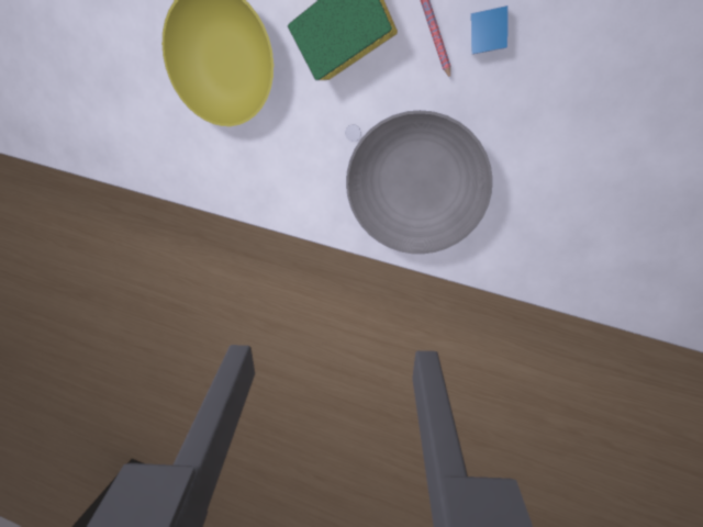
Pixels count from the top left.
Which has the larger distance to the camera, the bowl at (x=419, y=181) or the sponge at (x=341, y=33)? bowl
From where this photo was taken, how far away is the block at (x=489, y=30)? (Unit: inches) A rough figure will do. 13
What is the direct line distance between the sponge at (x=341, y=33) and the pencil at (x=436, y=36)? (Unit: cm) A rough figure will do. 9
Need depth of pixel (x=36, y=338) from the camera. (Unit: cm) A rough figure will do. 205
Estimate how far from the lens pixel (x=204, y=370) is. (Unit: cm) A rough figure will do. 177
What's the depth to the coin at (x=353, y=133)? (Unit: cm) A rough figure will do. 42
